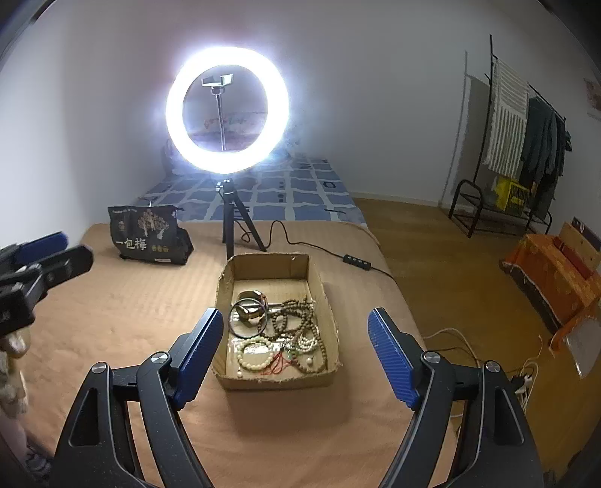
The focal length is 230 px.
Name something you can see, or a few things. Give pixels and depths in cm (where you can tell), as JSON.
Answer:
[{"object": "ring light", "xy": [227, 109]}, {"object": "box", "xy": [323, 297], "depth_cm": 37.6}, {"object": "tan bed cover", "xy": [113, 319], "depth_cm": 35.2}, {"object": "cream bracelet", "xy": [257, 353]}, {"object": "black bag", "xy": [148, 233], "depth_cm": 48.5}]

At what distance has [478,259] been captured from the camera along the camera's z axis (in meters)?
1.163

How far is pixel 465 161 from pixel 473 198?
42.9 cm

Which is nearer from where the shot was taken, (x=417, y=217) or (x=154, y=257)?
(x=154, y=257)

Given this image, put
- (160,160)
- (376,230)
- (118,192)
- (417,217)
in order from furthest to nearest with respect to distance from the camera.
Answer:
(417,217) > (376,230) > (160,160) > (118,192)

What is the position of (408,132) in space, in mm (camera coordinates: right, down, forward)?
(891, -926, 1499)

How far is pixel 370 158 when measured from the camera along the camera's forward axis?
64.77 inches

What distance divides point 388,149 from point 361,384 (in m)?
1.751

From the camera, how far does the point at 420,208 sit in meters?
1.771

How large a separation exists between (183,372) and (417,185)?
2.108m

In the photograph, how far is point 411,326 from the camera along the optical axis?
1.317 ft

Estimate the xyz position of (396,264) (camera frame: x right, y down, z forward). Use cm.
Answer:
(51.8, 7.6, 111.3)

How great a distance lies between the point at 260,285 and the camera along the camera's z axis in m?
0.467

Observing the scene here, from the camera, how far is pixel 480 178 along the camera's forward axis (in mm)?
1626

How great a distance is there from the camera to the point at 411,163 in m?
1.649

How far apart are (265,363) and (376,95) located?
1779 mm

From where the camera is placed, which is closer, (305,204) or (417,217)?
(305,204)

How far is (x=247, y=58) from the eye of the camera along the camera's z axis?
29.6cm
